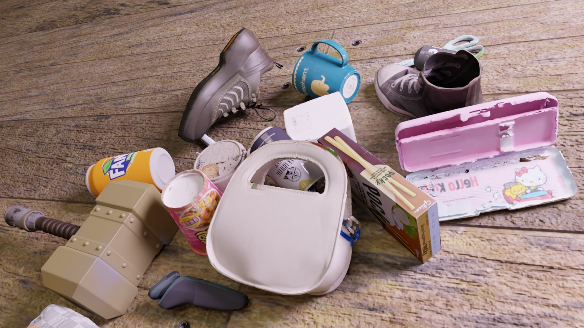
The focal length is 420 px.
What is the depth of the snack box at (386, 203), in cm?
55.1
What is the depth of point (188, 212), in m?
0.577
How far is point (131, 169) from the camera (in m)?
0.715
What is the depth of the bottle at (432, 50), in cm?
70.9
